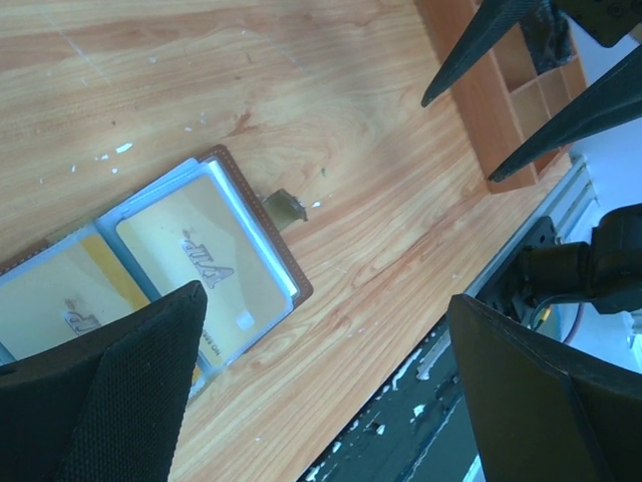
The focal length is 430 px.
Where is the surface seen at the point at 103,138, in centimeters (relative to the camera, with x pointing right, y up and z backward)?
(-10.7, 5.1, -21.5)

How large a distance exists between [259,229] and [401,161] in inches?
6.76

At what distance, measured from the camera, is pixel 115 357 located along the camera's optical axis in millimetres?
88

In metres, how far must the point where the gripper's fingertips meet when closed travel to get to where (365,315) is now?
0.170

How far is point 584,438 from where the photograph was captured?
6.9 centimetres

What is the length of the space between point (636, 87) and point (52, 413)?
183 mm

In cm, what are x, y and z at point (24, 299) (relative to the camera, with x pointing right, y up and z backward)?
(-11.9, -2.4, -17.3)

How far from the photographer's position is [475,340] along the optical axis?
0.119m

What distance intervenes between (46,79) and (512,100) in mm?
411

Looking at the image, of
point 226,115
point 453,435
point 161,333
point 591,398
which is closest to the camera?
point 591,398

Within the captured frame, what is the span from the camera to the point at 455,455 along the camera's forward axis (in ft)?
1.153

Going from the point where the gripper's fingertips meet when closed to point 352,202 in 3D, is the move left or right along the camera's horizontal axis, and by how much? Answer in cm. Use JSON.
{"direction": "right", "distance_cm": 2.2}

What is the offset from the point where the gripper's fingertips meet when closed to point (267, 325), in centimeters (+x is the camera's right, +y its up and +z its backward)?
(-3.1, -2.7, -9.0)

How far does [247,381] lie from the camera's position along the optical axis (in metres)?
0.245

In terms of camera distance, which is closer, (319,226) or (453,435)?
(319,226)

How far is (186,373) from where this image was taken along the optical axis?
0.427ft

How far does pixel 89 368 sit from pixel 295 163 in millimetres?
225

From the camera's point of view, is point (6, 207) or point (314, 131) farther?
point (314, 131)

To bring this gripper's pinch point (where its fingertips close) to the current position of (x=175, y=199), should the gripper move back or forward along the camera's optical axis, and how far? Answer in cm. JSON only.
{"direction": "forward", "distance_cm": 6.8}

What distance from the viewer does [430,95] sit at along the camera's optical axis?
7.32 inches

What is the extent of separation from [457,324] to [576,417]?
0.066 meters

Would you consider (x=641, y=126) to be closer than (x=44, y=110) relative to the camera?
No

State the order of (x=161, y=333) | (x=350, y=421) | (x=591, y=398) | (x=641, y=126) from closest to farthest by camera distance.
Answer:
(x=591, y=398)
(x=161, y=333)
(x=350, y=421)
(x=641, y=126)

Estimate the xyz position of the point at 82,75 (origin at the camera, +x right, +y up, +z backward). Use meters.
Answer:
(-0.117, 0.081, -0.213)

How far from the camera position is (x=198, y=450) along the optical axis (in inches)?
8.73

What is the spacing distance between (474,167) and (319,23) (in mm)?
216

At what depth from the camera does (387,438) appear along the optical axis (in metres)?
0.309
